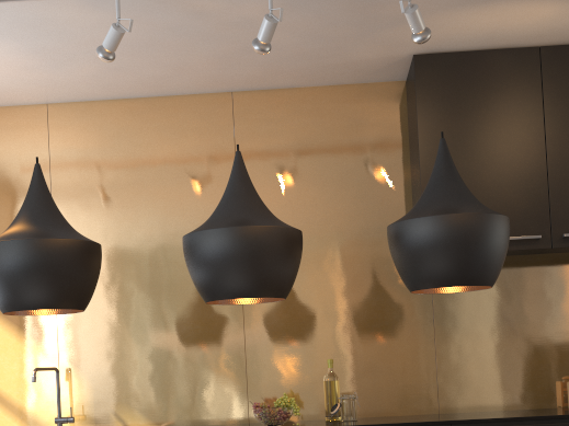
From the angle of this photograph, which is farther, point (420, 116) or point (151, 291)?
point (151, 291)

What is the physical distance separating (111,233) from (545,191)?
2407 millimetres

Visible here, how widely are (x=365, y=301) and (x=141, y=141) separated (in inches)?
62.1

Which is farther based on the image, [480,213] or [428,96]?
[428,96]

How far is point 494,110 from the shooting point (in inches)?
202

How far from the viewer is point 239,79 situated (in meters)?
5.48

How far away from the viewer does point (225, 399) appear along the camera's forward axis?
5.41 m

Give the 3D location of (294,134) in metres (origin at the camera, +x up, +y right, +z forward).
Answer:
(0.44, 0.06, 5.64)

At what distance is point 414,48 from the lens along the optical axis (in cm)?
513

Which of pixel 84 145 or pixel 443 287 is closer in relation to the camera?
pixel 443 287

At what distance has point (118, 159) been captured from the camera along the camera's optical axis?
5.66m

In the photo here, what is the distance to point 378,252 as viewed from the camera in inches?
217

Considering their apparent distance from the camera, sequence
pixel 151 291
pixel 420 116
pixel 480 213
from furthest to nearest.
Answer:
pixel 151 291 > pixel 420 116 > pixel 480 213

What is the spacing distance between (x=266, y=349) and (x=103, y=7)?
209cm

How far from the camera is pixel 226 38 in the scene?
15.9ft

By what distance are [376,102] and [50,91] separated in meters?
1.82

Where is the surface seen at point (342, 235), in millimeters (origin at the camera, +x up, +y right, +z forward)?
(-132, 329, 5532)

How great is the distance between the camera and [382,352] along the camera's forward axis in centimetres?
542

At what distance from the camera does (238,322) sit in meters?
5.48

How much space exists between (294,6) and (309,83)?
3.85 feet

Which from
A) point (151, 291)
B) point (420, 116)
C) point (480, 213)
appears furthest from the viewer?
point (151, 291)

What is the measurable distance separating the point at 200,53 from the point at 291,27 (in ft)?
1.77

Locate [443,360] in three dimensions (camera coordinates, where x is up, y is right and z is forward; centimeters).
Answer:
(-83, 89, 539)
